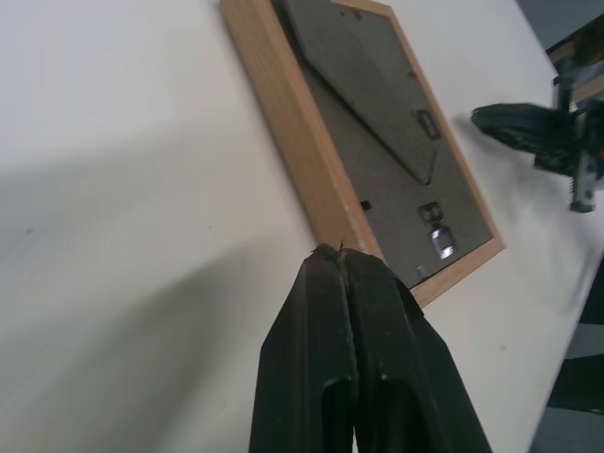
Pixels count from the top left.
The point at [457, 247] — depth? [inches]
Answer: About 7.9 in.
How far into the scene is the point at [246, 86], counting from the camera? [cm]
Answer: About 17.4 cm.
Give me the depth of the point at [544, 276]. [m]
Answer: About 0.301 m.
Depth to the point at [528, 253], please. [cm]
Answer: About 29.7 cm.
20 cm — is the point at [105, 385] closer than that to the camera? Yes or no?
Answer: Yes.
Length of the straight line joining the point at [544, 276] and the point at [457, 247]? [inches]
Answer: About 6.0 in.
